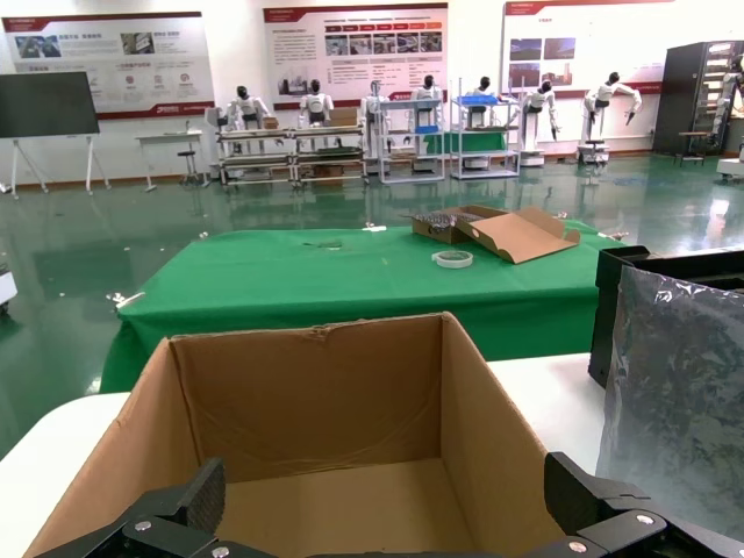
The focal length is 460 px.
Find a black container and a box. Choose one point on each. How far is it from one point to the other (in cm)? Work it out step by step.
Black container: at (719, 270), depth ≈ 52.4 cm
Box: at (365, 436), depth ≈ 43.0 cm
Difference across the image ≈ 44.0 cm
Depth difference = 52.4 − 43.0 = 9.4 cm
Straight-line distance = √(difference across the image² + depth difference²) = √(44.0² + 9.4²) = 45.0 cm
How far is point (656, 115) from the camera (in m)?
7.35
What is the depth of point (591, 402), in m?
0.53
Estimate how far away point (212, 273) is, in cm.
106.1
